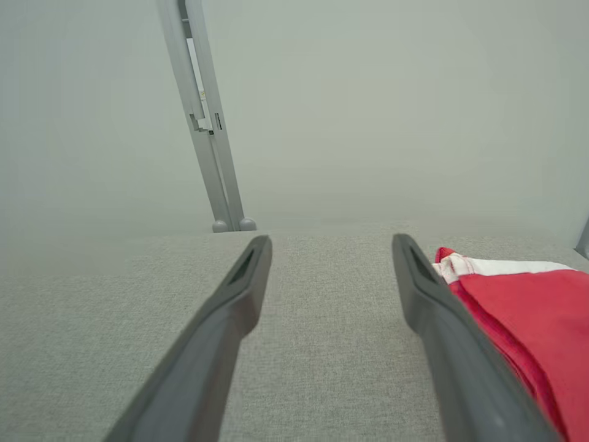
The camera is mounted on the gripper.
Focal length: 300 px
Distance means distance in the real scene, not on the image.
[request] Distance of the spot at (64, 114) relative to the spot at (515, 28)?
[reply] 38.5 inches
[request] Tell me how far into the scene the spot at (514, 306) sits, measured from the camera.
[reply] 7.4 inches
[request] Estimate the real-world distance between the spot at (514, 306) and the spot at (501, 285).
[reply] 0.8 inches
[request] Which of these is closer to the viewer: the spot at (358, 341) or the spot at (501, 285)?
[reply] the spot at (501, 285)
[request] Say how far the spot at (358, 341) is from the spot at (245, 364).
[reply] 3.9 inches
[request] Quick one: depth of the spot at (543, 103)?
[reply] 24.4 inches
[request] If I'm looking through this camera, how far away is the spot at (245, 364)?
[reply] 10.2 inches
